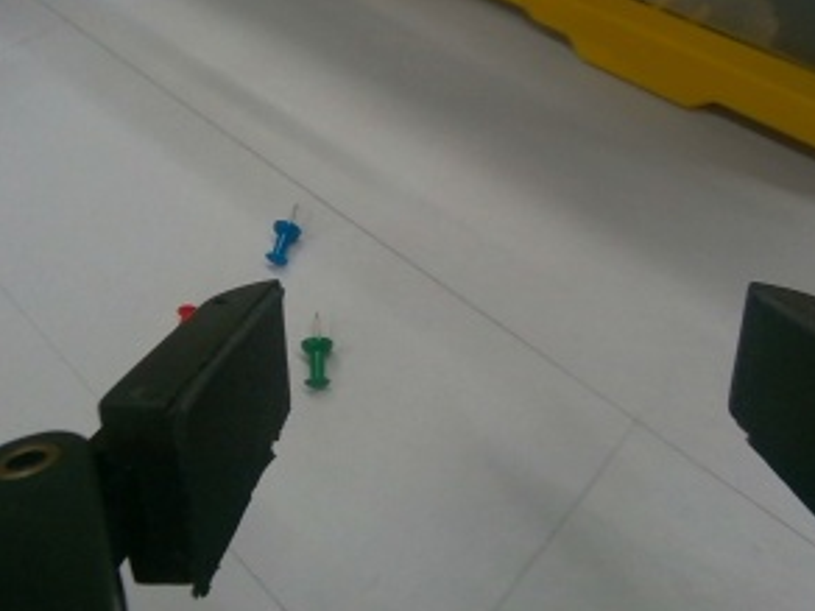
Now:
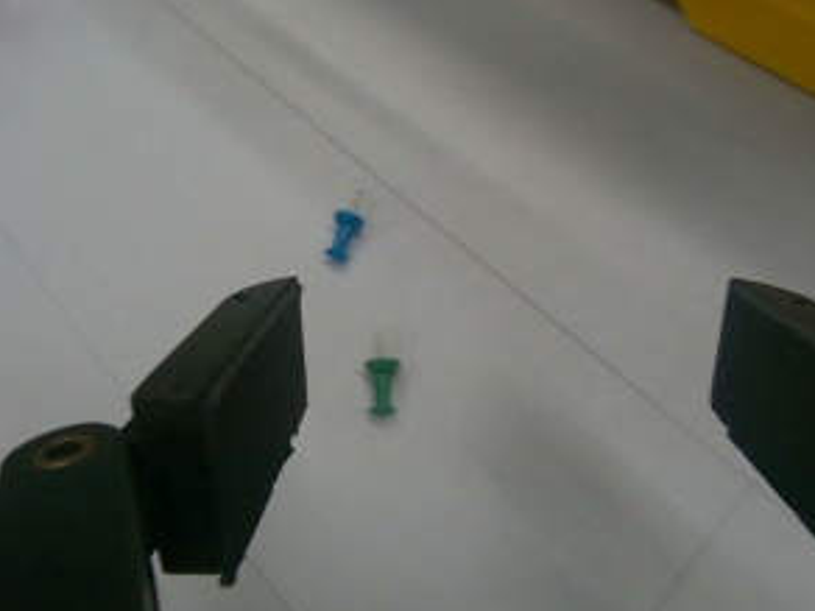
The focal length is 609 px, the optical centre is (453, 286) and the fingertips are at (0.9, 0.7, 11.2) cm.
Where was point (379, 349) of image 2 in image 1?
[314, 331]
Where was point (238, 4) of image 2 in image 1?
[187, 58]
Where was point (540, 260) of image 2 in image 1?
[455, 254]
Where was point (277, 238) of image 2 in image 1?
[222, 248]
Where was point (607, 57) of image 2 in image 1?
[509, 85]
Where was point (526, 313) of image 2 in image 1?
[443, 297]
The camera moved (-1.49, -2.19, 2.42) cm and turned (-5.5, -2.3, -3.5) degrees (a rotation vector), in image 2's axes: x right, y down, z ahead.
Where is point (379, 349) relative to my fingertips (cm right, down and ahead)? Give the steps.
In image 1: (314, 331)
Lens distortion: small
Corrected for the turn = (314, 331) rotated by (5.5, 2.3, 3.5) degrees = (339, 265)
Shift in y = 265 - 349 = -84 px
Pixels from centre = 265 - 286 = -21 px
Depth = (focal length * move down - pixels from centre * move ahead) / shift = (609 * (-2.19) - (-21) * 2.42) / (-84) = (-1333.71 - (-50.82)) / (-84) = -1282.89 / (-84) = 15.3 cm
Right of the camera = (x - centre x) * depth / focal length = (379 - 453) * 15.3 / 609 = -1.9 cm
Down from the camera = (y - centre y) * depth / focal length = (349 - 286) * 15.3 / 609 = 1.6 cm
From the fingertips = (right, down, depth) - fingertips = (-1.9, 1.6, 15.3) - (0.9, 0.7, 11.2) = (-2.8, 0.9, 4.1) cm
Between the fingers? no
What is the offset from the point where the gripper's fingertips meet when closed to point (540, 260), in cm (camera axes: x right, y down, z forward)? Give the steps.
In image 1: (455, 254)
Lens distortion: small
Corrected for the turn = (455, 254) rotated by (5.5, 2.3, 3.5) degrees = (483, 196)
Shift in y = 196 - 260 = -64 px
Pixels from centre = 196 - 286 = -90 px
Depth = (focal length * move down - pixels from centre * move ahead) / shift = (609 * (-2.19) - (-90) * 2.42) / (-64) = (-1333.71 - (-217.8)) / (-64) = -1115.91 / (-64) = 17.4 cm
Right of the camera = (x - centre x) * depth / focal length = (540 - 453) * 17.4 / 609 = 2.5 cm
Down from the camera = (y - centre y) * depth / focal length = (260 - 286) * 17.4 / 609 = -0.7 cm
From the fingertips = (right, down, depth) - fingertips = (2.5, -0.7, 17.4) - (0.9, 0.7, 11.2) = (1.6, -1.4, 6.2) cm
Between the fingers? no
